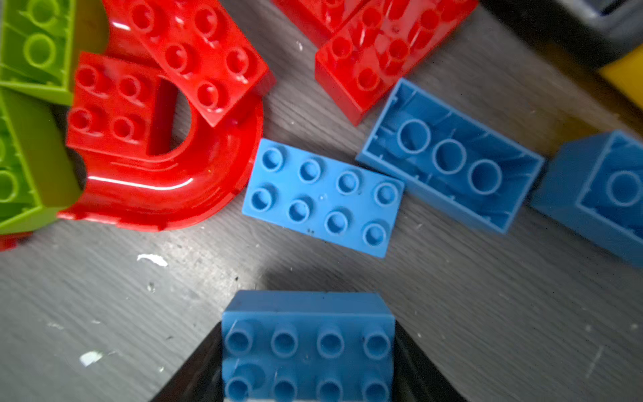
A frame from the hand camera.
**Question:** How far away does the blue rectangular studded plastic brick at (308, 334) sit from the point where this was shot?
**Answer:** About 77 millimeters

**Question:** Given point (255, 84) and point (478, 371), return the one farther from the camera.
**Answer:** Point (478, 371)

**Question:** Any idea how far the blue rectangular studded plastic brick at (308, 334) is from point (518, 383)?
**Answer:** About 117 millimeters

**Question:** Quick one: depth of point (243, 265)?
**Answer:** About 116 millimeters

